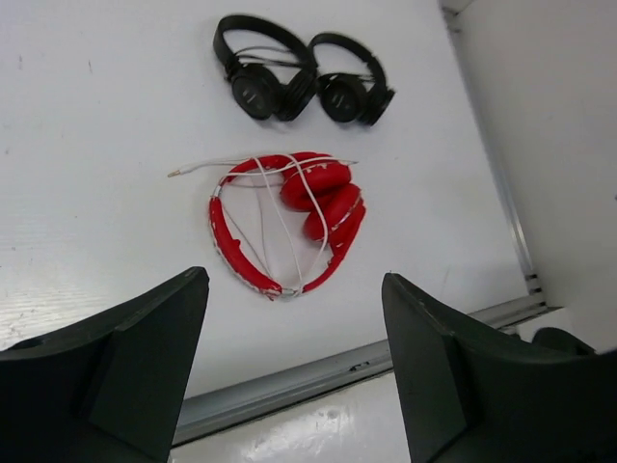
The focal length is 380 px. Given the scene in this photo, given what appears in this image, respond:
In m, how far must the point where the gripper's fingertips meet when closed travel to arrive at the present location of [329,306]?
0.364

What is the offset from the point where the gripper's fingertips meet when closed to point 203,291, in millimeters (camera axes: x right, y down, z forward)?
(-36, 6, 3)

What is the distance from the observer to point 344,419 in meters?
0.463

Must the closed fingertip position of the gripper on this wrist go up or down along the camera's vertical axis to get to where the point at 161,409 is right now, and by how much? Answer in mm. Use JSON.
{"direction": "down", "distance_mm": 33}

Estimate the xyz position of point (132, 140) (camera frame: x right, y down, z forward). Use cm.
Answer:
(-20.0, -10.7, 42.7)

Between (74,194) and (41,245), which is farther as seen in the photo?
(74,194)

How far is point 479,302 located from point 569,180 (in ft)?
1.086

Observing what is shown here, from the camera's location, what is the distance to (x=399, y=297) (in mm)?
121

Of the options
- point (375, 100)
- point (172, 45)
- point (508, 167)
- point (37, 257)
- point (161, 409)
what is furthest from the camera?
point (508, 167)

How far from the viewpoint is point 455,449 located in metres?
0.080

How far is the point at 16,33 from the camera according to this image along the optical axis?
39.5 cm

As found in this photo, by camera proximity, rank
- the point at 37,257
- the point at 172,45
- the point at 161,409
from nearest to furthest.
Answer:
the point at 161,409
the point at 37,257
the point at 172,45

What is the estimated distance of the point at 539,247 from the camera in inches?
31.97

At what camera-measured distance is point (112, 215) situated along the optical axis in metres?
0.396

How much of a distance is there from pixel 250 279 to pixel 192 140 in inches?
7.35

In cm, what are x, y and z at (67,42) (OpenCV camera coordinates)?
(-27.0, -21.5, 41.8)

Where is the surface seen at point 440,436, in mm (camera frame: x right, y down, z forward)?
(30, 46, 85)

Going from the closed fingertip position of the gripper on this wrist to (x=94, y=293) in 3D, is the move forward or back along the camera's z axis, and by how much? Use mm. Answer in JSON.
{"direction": "forward", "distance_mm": 220}

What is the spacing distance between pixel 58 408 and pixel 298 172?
16.32 inches

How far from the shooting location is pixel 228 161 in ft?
1.579

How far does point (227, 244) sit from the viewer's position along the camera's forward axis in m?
0.425

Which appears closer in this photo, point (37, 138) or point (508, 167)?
point (37, 138)

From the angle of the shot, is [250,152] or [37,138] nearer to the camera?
[37,138]

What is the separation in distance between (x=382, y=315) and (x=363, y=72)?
1.371 ft

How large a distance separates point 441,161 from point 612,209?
1.076 feet

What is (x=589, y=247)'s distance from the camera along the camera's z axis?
2.397 ft

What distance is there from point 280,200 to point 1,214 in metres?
0.295
